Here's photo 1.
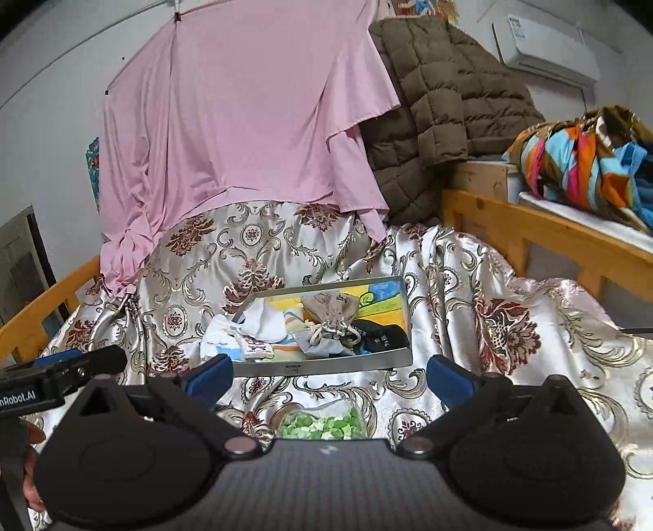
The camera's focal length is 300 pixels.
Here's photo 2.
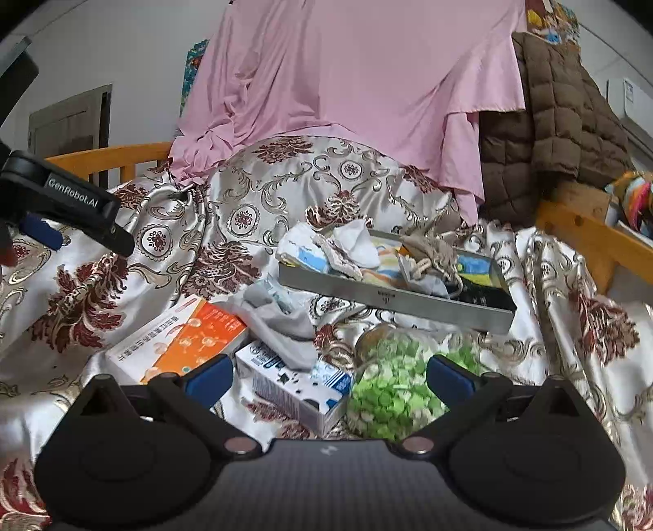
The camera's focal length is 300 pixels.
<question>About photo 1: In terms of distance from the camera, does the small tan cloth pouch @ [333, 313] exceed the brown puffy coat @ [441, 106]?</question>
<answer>no</answer>
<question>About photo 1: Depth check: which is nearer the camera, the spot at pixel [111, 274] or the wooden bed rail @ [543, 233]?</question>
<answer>The wooden bed rail @ [543, 233] is closer.</answer>
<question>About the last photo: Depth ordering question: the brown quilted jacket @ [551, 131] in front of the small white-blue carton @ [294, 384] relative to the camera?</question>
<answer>no</answer>
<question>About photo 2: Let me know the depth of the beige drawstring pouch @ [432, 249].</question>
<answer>Roughly 16.5 inches.</answer>
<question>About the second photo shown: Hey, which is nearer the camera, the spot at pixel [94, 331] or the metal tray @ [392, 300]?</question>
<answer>The spot at pixel [94, 331] is in front.</answer>
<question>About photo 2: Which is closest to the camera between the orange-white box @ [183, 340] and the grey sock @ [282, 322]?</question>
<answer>It's the orange-white box.</answer>
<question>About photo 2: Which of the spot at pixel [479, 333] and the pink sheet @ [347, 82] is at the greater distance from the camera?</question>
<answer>That would be the pink sheet @ [347, 82].</answer>
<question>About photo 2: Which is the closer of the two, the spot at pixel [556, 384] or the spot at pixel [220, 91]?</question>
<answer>The spot at pixel [556, 384], it seems.</answer>
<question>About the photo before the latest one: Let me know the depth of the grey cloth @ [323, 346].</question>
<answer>Roughly 17.5 inches from the viewpoint.</answer>
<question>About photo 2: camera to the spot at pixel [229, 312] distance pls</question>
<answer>Somewhere near 11.7 inches.</answer>
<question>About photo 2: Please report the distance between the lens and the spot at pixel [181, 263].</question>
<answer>16.1 inches.</answer>
